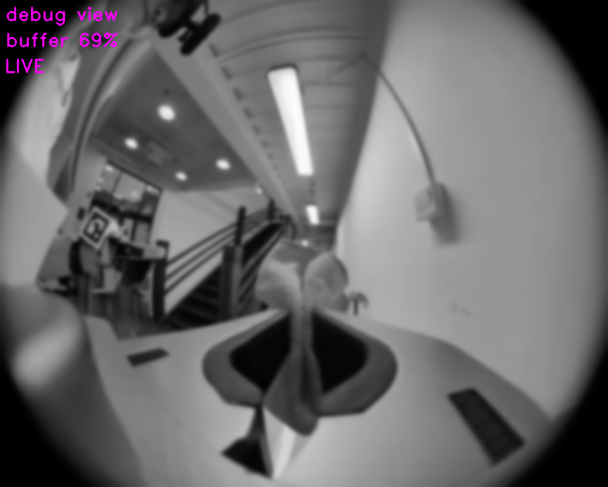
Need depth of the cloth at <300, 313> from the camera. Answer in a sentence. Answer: Its depth is about 0.3 feet.
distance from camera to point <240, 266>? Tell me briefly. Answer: Around 4.8 feet.
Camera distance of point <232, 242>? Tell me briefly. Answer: Roughly 11.5 feet from the viewpoint.
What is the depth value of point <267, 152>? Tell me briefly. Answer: Looks like 5.7 feet.
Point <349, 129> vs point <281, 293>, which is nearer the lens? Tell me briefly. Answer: Point <281, 293>, I think.
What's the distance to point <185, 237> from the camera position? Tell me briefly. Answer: Roughly 6.9 feet from the viewpoint.
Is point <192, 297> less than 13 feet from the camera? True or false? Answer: True.
